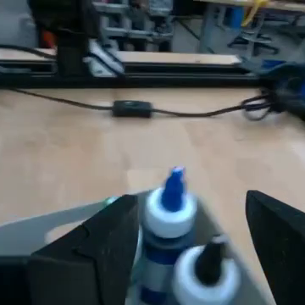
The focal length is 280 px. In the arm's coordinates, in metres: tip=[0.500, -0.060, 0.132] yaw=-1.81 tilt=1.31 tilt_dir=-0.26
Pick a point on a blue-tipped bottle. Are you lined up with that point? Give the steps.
Blue-tipped bottle: pixel (166, 211)
Going straight down, the gripper lands at: (182, 256)
Error right in the image ≈ -0.007 m
Error up in the image ≈ 0.022 m
Image right, in the arm's axes = (cos(yaw), sin(yaw)) = (cos(-1.81), sin(-1.81)) = (-0.237, -0.972)
Image up, in the arm's axes = (-sin(yaw), cos(yaw)) = (0.972, -0.237)
Move = error right × image right + error up × image up = -0.007 × (-0.237, -0.972) + 0.022 × (0.972, -0.237) = (0.023, 0.002) m
New position = tip + move = (0.500, -0.060) + (0.023, 0.002) = (0.523, -0.058) m
Distance to move = √(0.023² + 0.002²) = 0.023 m
Lined up (within 0.02 m)? 0.023 ≥ 0.02, so no
